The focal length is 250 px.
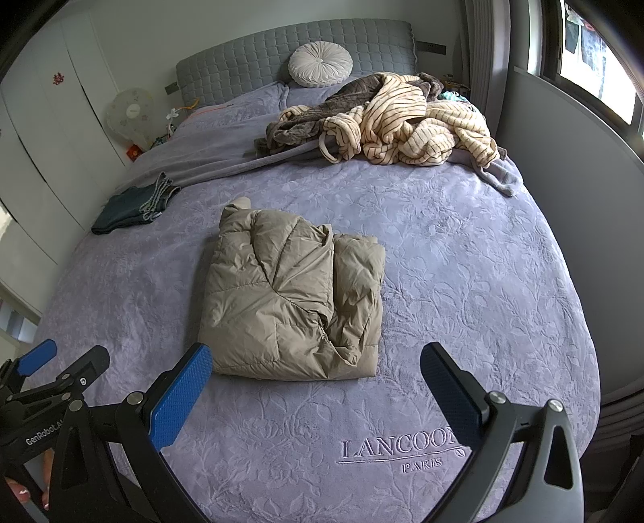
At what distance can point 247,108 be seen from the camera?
120.9cm

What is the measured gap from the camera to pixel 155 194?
0.78m

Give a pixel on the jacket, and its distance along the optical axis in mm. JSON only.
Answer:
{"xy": [294, 298], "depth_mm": 361}

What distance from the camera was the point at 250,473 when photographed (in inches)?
11.32

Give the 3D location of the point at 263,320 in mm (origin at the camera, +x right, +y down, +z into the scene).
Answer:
(-67, 61, 338)

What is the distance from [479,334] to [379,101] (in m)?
0.65

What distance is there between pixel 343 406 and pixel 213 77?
203.7 cm

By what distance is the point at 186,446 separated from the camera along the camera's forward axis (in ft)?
1.07

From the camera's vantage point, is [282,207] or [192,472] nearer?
[192,472]

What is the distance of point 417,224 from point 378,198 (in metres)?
0.12

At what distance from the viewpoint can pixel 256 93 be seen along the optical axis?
1298 mm

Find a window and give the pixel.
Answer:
[596, 52]

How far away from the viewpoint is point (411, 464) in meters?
0.26

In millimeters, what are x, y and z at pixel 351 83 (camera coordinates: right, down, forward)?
(125, -603, 614)

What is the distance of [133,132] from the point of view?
161.4 cm

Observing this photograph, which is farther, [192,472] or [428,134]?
[428,134]

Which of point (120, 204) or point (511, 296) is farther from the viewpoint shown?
point (120, 204)

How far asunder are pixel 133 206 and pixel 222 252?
2.171 feet

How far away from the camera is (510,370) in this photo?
30.6 centimetres
